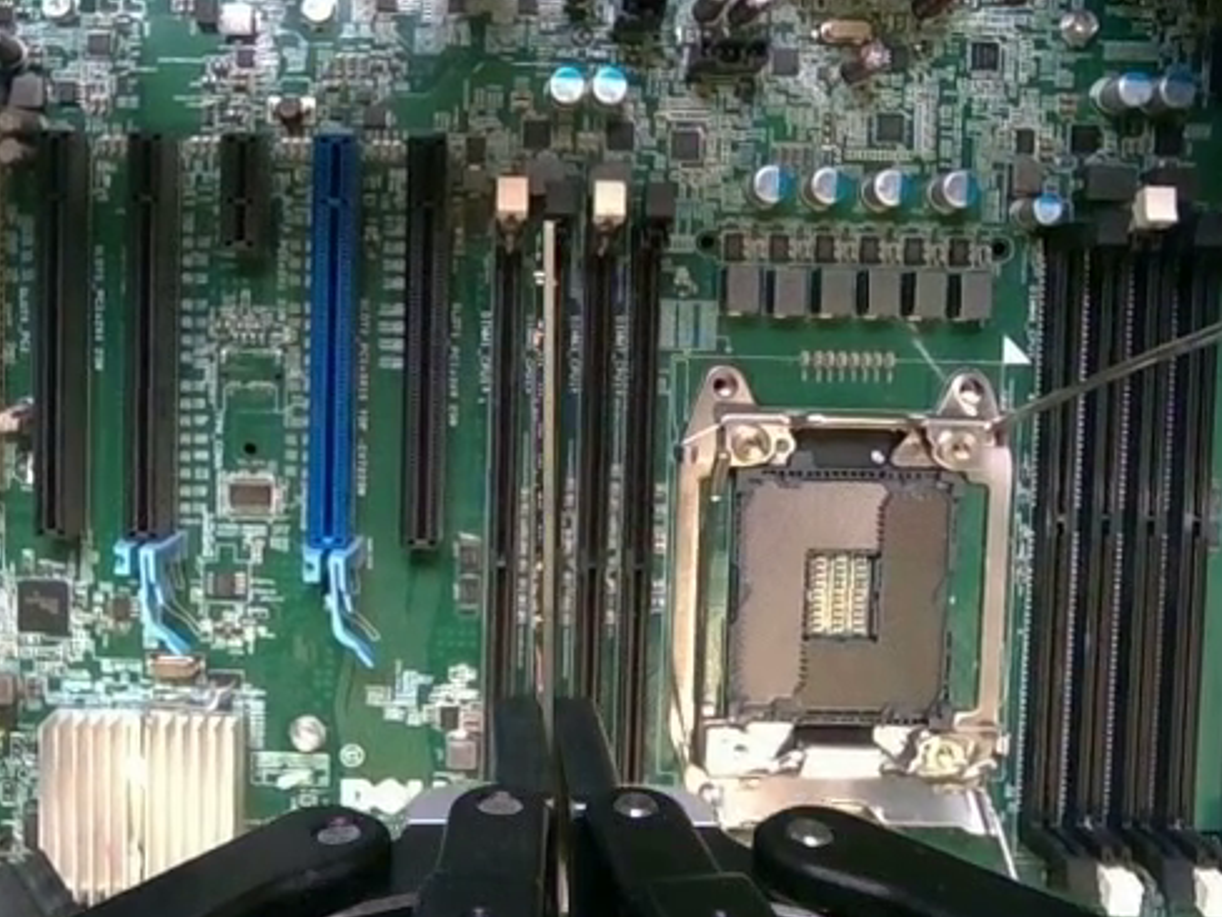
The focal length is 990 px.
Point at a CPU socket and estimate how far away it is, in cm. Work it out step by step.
Pixel: (840, 590)
Edge pixels: (670, 596), (1008, 603)
Apparent size = √((1008 - 670)² + (603 - 596)²) = 338 px
Physical size ≈ 7.8 cm
Distance = focal length · physical size / apparent size = 990 · 7.8 / 338 = 22.8 cm
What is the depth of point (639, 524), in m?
0.221
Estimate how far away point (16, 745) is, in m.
0.228
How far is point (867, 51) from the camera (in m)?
0.210
